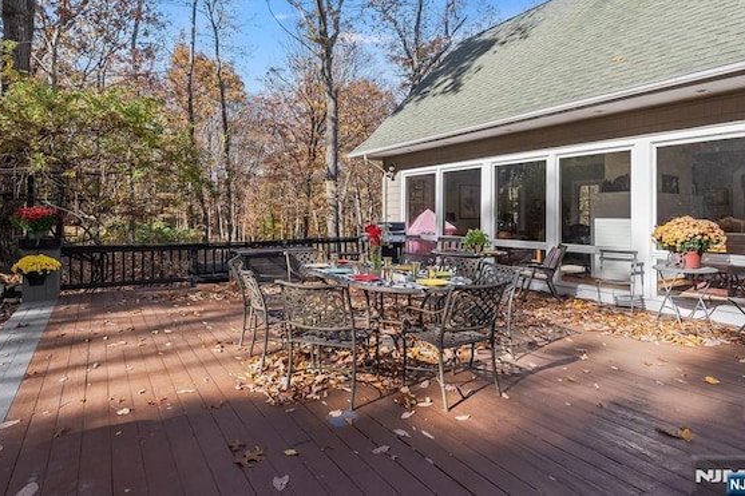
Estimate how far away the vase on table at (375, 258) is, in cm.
427.7
